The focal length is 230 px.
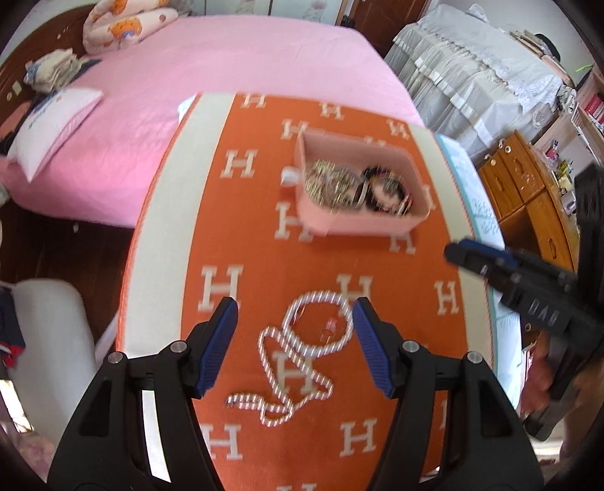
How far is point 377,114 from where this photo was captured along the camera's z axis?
1.424 ft

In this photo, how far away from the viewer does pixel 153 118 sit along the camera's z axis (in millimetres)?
501

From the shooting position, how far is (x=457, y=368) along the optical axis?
0.203ft

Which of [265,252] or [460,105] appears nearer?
[265,252]

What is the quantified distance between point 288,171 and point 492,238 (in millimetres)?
432

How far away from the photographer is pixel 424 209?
0.284 meters

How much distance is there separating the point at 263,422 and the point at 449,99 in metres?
1.717

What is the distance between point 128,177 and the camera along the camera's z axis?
1.475 feet

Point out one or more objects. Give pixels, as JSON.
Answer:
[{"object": "pearl necklace", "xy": [302, 351]}]

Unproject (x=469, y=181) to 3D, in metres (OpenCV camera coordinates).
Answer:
(0.397, -0.128, 0.413)

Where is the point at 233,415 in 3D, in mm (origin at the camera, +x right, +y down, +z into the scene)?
(-63, 177, 176)

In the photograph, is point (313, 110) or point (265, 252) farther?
point (313, 110)

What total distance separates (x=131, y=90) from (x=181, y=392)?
941 mm

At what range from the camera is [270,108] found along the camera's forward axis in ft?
1.230

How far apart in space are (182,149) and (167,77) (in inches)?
24.31

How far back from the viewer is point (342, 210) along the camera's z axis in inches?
11.25

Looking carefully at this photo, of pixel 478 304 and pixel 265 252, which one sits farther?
pixel 478 304

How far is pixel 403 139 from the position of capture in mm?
410
